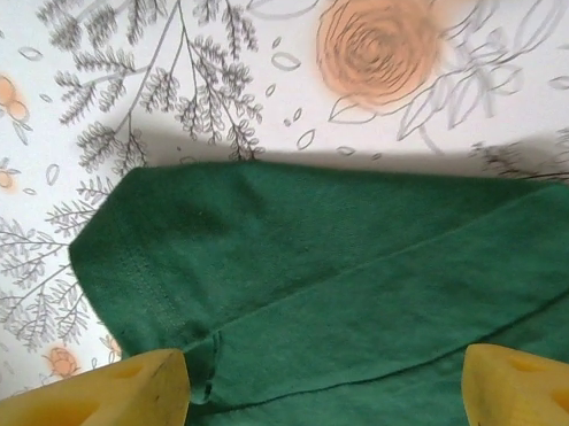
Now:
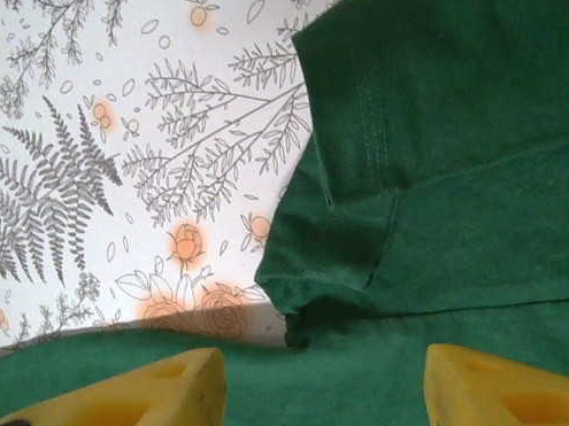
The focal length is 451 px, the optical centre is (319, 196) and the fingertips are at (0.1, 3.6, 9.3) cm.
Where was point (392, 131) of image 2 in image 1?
[179, 301]
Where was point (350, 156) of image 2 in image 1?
[146, 332]
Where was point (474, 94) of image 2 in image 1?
[243, 253]
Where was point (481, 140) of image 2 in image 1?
[257, 287]
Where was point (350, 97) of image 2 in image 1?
[129, 292]
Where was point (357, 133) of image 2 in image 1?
[146, 314]
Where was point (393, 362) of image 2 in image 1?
out of view
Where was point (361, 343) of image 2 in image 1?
out of view
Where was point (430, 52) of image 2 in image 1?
[193, 235]
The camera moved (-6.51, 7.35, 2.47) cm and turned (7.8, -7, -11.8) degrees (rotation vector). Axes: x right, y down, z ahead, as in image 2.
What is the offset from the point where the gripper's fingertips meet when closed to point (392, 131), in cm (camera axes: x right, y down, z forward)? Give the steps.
In image 1: (179, 301)
Lens distortion: small
With the camera's turn undone = (179, 301) rotated by (-7.8, 7, 11.8) degrees = (209, 337)
Disparity in y = 337 - 131 = 206 px
Pixels from centre = 337 - 196 = 141 px
Depth = (focal length * move down - pixels from centre * move ahead) / disparity = (451 * 7.35 - 141 * 2.47) / 206 = (3314.85 - 348.27) / 206 = 2966.58 / 206 = 14.4 cm
Right of the camera = (x - centre x) * depth / focal length = (392 - 319) * 14.4 / 451 = 2.3 cm
Down from the camera = (y - centre y) * depth / focal length = (131 - 196) * 14.4 / 451 = -2.1 cm
From the fingertips = (right, down, depth) - fingertips = (2.3, -2.1, 14.4) - (0.1, 3.6, 9.3) = (2.2, -5.7, 5.1) cm
Would closing now pinch that exact spot? no
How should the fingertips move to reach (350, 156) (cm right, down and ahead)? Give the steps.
In image 1: (146, 332)
Lens distortion: small
With the camera's turn undone = (146, 332) rotated by (-7.8, 7, 11.8) degrees = (170, 361)
Disparity in y = 361 - 156 = 205 px
Pixels from centre = 361 - 196 = 165 px
Depth = (focal length * move down - pixels from centre * move ahead) / disparity = (451 * 7.35 - 165 * 2.47) / 205 = (3314.85 - 407.55) / 205 = 2907.3 / 205 = 14.2 cm
Right of the camera = (x - centre x) * depth / focal length = (350 - 319) * 14.2 / 451 = 1.0 cm
Down from the camera = (y - centre y) * depth / focal length = (156 - 196) * 14.2 / 451 = -1.3 cm
From the fingertips = (right, down, depth) - fingertips = (1.0, -1.3, 14.2) - (0.1, 3.6, 9.3) = (0.9, -4.9, 4.9) cm
Would closing now pinch that exact spot? no
